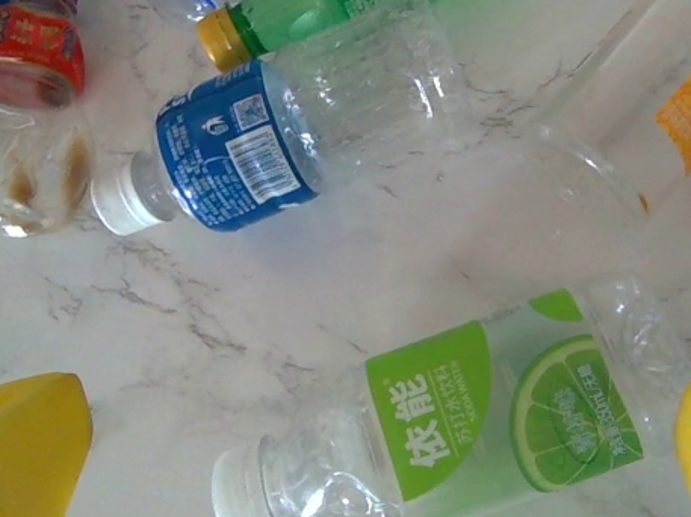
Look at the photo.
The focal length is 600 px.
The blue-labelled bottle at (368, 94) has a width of 59 mm.
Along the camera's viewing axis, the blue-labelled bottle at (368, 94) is 227 mm out.
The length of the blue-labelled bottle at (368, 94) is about 158 mm.
